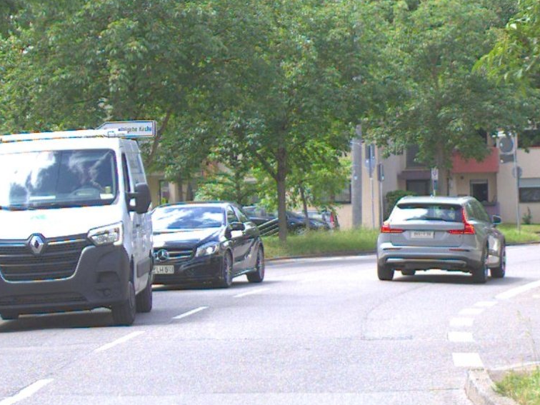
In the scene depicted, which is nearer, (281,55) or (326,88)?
(281,55)

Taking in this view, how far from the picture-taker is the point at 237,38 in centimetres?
5439

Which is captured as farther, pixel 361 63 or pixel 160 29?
pixel 361 63

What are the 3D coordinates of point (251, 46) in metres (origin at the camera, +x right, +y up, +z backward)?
(-0.43, 3.61, -57.17)

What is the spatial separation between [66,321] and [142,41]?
84.4ft

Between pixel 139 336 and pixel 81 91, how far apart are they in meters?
30.3

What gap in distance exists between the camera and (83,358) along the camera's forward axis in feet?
74.2

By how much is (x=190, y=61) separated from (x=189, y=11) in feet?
10.3

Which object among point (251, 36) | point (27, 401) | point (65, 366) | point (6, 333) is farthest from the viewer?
point (251, 36)

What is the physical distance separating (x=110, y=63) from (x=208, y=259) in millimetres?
15240

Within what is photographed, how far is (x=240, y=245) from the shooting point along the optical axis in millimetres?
39483

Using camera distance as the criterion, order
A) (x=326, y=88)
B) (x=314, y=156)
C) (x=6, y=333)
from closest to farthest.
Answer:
(x=6, y=333)
(x=326, y=88)
(x=314, y=156)

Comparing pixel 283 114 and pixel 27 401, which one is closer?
pixel 27 401

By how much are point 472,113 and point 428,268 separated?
1532 inches

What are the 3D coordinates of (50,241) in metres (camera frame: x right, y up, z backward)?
(-2.51, -0.44, -27.98)

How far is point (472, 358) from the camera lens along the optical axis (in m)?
22.6

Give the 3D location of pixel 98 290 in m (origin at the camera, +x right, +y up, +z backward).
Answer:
(-1.96, -1.00, -27.96)

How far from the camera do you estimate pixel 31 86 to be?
55.0 metres

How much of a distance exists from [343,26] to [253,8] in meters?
10.7

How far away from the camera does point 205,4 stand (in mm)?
56919

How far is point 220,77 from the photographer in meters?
56.4

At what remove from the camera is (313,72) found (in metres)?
66.1

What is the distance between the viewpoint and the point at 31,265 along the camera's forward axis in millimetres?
28036
